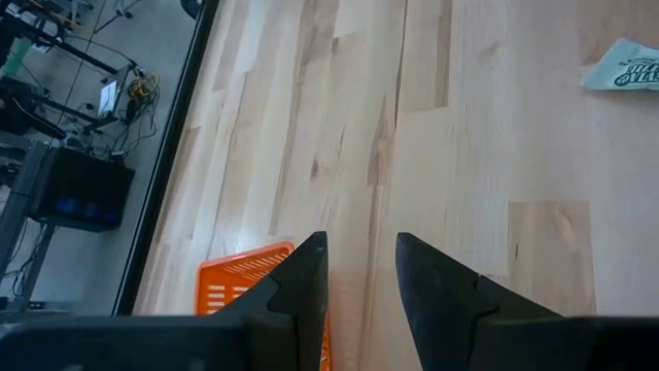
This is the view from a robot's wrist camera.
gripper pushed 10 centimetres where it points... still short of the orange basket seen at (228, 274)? yes
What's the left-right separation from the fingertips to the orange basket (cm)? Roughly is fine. I'd say 11 centimetres left.
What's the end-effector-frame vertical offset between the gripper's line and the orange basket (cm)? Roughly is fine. You need 12 centimetres down.
